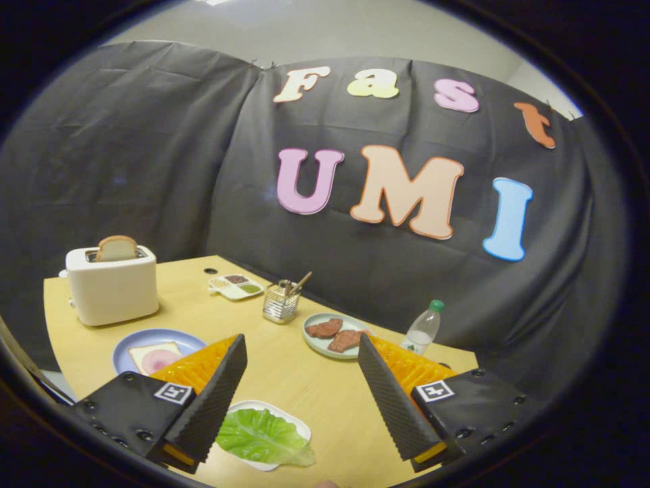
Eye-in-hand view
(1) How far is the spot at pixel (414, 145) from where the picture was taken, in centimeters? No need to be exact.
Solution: The depth is 68cm.
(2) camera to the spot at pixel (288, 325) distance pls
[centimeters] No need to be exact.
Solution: Close to 58cm.
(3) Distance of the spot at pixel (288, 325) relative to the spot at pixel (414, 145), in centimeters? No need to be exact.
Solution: Looks like 80cm.
